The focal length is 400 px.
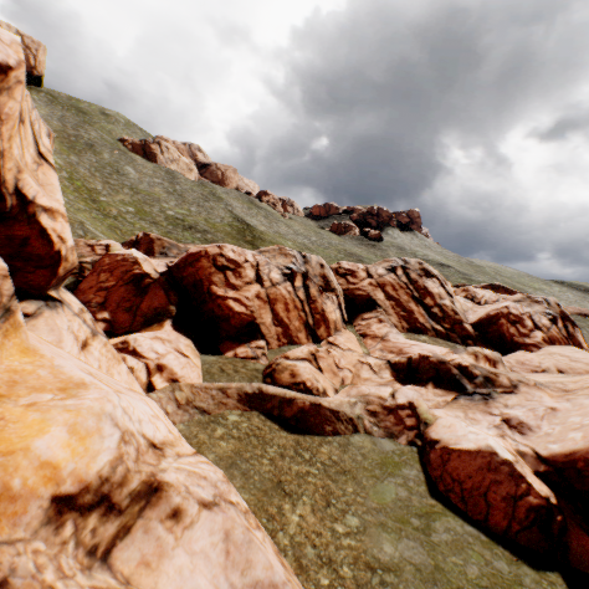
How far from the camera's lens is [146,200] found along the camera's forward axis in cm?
5983

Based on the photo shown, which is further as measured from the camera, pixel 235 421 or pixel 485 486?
pixel 235 421

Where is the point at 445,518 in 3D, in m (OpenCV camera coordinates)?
(6.24, 9.11, 16.72)

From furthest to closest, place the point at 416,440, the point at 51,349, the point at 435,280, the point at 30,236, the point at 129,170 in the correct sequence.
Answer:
the point at 129,170
the point at 435,280
the point at 416,440
the point at 30,236
the point at 51,349

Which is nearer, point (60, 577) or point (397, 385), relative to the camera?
point (60, 577)

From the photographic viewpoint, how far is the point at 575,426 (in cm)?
1918

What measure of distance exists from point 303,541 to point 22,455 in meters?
10.3

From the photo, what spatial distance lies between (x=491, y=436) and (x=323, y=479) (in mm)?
8905

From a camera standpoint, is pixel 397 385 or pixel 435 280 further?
pixel 435 280

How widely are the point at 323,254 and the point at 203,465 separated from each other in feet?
188

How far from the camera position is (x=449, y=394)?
25.8 metres

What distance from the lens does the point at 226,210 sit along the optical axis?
6984 centimetres

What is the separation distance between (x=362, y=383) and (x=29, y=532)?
21452mm

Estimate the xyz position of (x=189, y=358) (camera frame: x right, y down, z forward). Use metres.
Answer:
(-6.04, 3.64, 24.07)

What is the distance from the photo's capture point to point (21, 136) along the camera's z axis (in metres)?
13.8

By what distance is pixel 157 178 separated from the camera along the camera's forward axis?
72237mm

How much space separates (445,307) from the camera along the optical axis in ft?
135

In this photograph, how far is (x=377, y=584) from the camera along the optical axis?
13597mm

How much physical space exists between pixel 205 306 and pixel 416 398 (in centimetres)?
1539

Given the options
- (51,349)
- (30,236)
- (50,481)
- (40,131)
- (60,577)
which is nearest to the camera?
(60,577)

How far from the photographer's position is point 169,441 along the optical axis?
11584 millimetres

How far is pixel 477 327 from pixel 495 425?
21.4 m

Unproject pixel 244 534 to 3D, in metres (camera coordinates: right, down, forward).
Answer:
(-1.14, 5.63, 9.99)
